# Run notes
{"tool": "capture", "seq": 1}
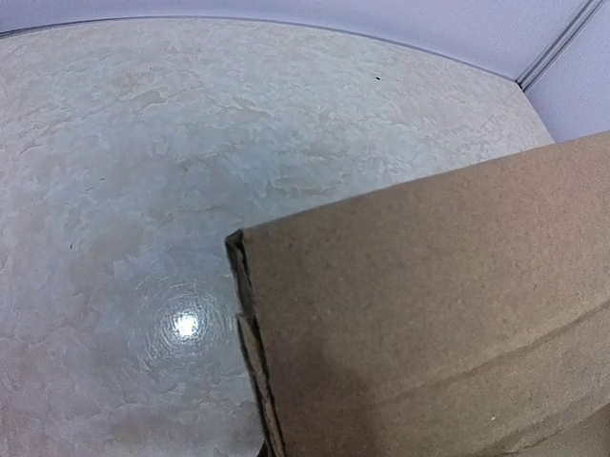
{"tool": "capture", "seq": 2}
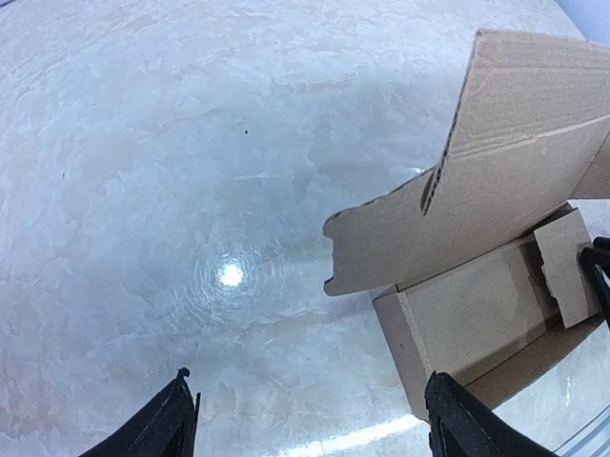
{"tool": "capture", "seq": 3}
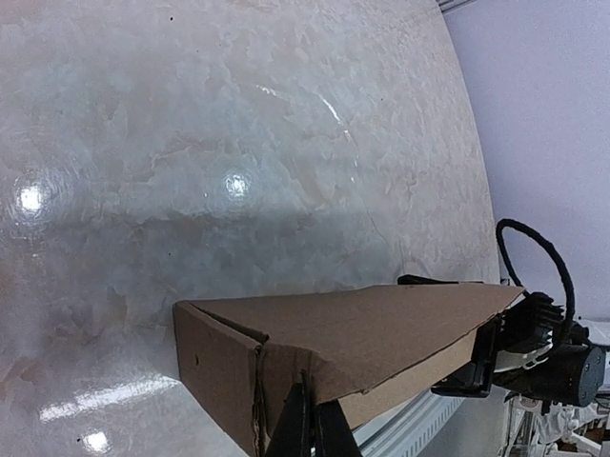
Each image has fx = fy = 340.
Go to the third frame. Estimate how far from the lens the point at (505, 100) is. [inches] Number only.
26.2
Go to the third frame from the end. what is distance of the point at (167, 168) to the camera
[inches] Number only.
12.0
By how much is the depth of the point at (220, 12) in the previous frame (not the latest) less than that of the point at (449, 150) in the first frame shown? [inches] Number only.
5.3
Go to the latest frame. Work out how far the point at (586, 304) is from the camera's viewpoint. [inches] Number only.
21.7
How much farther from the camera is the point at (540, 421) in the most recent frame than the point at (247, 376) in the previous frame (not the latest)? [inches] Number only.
28.6
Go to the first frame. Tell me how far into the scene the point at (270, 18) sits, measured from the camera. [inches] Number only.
19.6
